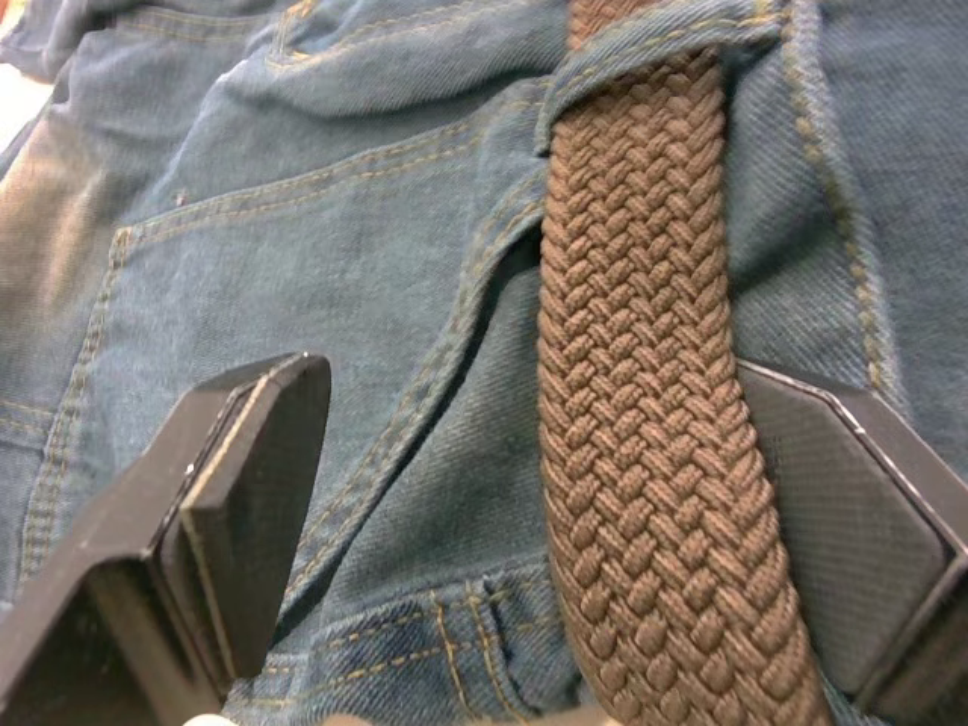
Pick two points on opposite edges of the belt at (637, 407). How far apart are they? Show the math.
Actual size ≈ 3.0 cm
Edge pixels: (540, 425), (741, 390)
Apparent size = √((741 − 540)² + (425 − 390)²) = 204 px
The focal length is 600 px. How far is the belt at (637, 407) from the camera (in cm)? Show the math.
Depth = focal length × actual size / apparent size = 600 × 3.0 / 204 = 8.8 cm
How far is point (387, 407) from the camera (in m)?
0.144
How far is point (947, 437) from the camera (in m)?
0.081
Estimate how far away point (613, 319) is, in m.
0.096
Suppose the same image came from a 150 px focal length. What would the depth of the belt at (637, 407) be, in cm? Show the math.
Depth = focal length × actual size / apparent size = 150 × 3.0 / 204 = 2.2 cm
